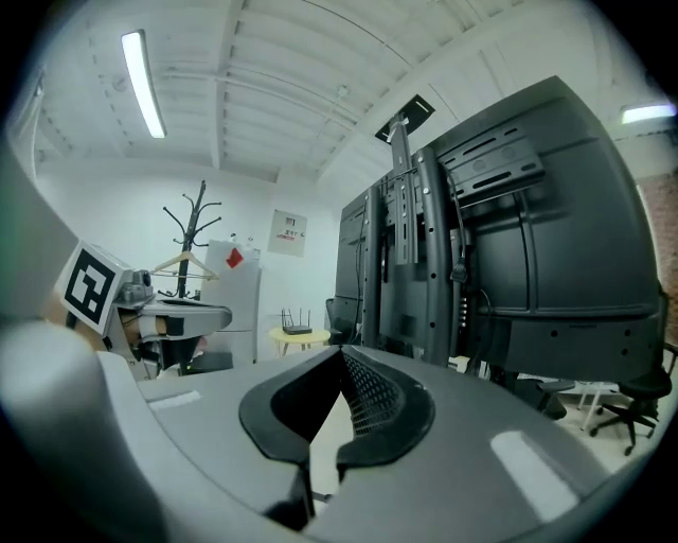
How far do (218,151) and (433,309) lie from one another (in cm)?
263.1

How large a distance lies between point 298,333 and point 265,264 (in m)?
0.975

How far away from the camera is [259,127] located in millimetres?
1399

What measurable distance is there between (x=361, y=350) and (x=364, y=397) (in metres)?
0.028

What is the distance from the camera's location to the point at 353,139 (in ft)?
4.788

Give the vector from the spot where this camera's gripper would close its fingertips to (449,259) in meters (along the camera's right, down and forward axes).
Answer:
(0.211, -0.070, 0.158)

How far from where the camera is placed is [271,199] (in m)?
2.015

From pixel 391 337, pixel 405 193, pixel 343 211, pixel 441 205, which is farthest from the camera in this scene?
pixel 343 211

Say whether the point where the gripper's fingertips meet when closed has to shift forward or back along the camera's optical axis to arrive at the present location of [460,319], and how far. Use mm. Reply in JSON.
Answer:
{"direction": "forward", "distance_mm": 192}

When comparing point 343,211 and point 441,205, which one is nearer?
point 441,205

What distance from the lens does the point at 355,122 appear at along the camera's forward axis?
4.560ft

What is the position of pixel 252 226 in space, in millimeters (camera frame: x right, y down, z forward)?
(-1169, -565, 1944)

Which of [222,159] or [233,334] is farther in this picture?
[222,159]

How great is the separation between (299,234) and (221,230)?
1.027m

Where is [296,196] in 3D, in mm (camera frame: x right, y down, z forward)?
(-642, -1048, 2168)

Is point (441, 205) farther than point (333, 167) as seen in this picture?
No

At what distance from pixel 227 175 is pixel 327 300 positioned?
7.681 ft

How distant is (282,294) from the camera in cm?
194.8

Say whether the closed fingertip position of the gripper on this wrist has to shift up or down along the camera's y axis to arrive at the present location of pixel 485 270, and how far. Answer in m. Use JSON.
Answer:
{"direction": "up", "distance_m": 0.048}

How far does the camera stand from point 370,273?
1.480 ft

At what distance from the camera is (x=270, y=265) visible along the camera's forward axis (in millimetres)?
1905

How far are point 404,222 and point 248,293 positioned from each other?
1.536 m

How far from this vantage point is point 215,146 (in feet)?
4.489

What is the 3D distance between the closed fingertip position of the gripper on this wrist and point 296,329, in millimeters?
1465

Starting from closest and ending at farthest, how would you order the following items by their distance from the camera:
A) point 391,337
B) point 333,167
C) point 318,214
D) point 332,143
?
point 391,337 < point 332,143 < point 333,167 < point 318,214

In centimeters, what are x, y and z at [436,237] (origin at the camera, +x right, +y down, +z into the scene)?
(18.4, -6.0, 27.4)

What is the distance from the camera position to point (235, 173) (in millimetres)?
1875
